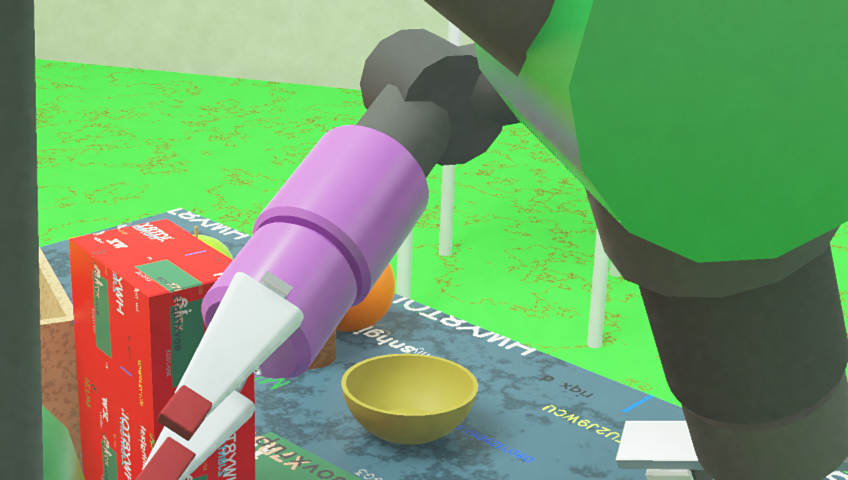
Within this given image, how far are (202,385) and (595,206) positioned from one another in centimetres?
19.8

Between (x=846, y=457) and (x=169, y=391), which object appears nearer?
(x=846, y=457)

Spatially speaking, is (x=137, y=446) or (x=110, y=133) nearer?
(x=137, y=446)

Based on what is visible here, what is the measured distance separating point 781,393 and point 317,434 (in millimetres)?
519

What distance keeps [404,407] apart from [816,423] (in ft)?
1.70

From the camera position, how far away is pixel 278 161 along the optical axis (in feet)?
11.98

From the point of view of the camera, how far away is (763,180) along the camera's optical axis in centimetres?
37.1

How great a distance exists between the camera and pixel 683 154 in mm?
363

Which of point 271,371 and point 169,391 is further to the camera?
point 169,391

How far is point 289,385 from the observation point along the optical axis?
996mm

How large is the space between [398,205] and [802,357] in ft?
0.85

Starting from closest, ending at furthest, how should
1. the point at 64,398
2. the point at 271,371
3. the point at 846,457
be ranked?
the point at 846,457, the point at 271,371, the point at 64,398

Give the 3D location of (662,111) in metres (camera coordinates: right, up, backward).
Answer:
(0.062, 0.033, -0.358)

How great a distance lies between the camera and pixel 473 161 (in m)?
3.71

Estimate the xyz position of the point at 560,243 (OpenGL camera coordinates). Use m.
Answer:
(0.312, -0.008, -3.150)

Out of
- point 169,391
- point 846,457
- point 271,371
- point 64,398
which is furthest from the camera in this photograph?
point 64,398

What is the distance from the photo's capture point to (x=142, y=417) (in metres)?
0.75

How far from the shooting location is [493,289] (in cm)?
288.1

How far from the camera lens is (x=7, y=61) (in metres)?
0.40

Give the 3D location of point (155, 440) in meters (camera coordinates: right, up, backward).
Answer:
(-0.144, -0.108, -0.739)

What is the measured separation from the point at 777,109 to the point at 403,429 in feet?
1.84

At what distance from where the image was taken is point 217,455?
0.77 metres

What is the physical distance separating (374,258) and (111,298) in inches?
7.09
